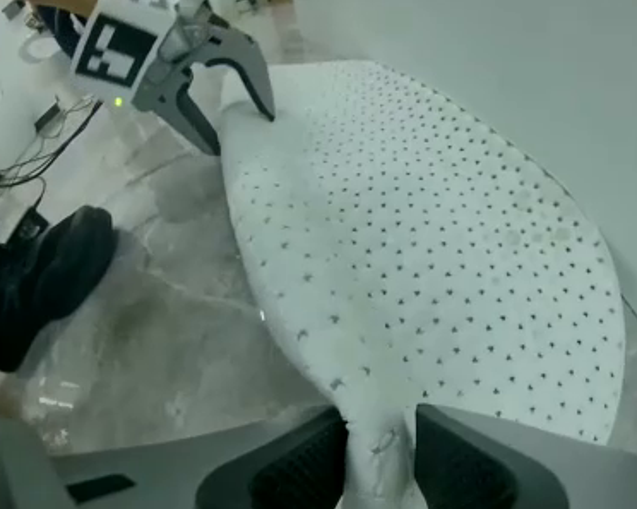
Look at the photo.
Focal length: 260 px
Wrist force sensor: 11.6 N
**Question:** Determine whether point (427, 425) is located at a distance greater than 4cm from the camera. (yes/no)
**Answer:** Yes.

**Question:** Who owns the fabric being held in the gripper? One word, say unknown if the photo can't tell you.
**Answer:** Unknown

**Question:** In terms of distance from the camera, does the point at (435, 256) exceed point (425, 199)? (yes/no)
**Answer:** No.

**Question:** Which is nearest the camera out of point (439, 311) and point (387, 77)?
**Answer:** point (439, 311)

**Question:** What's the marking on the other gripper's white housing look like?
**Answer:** It's a square black-and-white fiducial-style marker.

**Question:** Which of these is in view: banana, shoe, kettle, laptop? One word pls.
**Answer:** Shoe

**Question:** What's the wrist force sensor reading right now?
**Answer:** The wrist force sensor reads 11.6 N.

